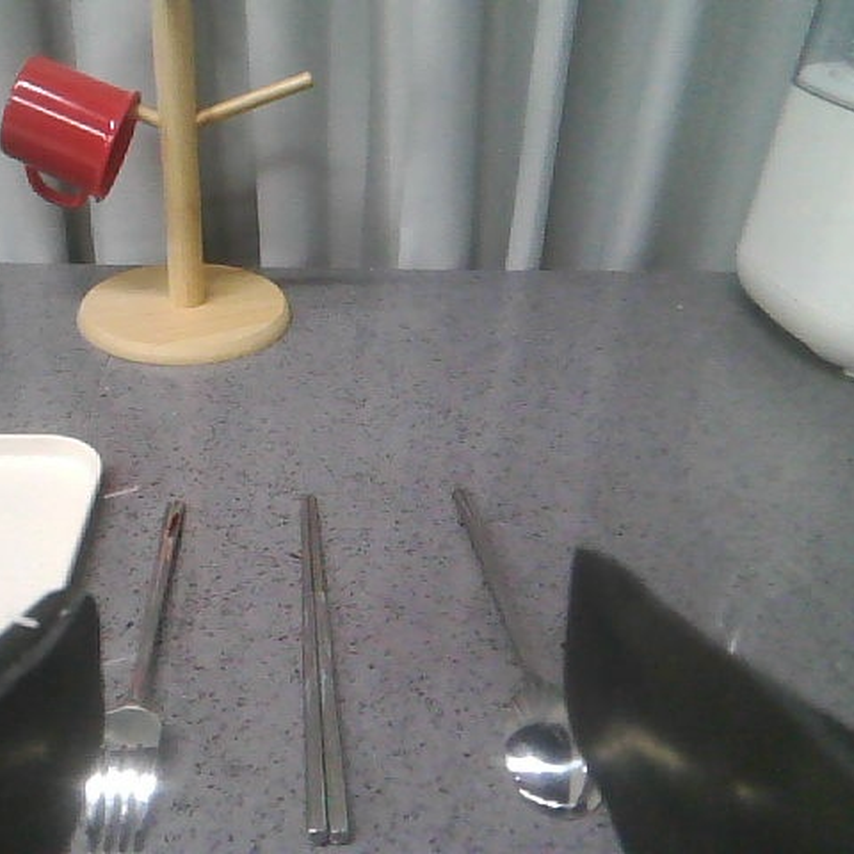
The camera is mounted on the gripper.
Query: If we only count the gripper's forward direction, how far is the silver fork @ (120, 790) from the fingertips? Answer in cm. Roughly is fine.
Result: 14 centimetres
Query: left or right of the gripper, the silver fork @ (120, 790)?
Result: left
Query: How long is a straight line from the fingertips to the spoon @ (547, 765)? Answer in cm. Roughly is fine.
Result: 24 centimetres
